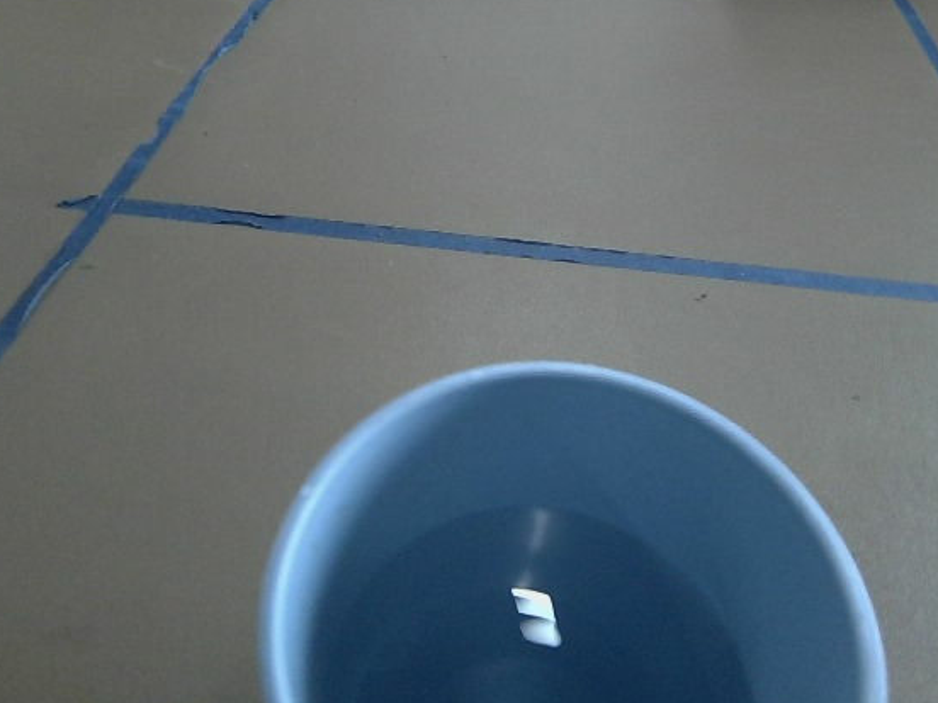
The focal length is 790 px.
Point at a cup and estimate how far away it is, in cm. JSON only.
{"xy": [539, 542], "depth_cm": 15.5}
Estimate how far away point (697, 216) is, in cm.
33.8
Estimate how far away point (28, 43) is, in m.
0.413
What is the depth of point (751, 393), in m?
0.269
